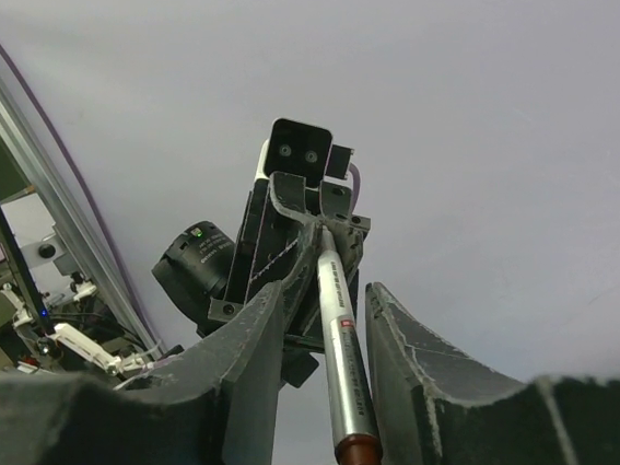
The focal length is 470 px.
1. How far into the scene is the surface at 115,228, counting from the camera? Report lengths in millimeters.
I'd say 770 millimeters.
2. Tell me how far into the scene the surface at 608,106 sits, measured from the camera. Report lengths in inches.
25.4 inches from the camera.
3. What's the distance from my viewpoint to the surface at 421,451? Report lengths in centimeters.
Close to 6.3 centimeters.
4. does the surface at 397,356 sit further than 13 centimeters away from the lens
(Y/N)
N.
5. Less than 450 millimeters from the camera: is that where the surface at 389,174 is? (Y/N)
N.
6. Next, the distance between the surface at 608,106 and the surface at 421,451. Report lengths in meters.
0.738 meters or so.
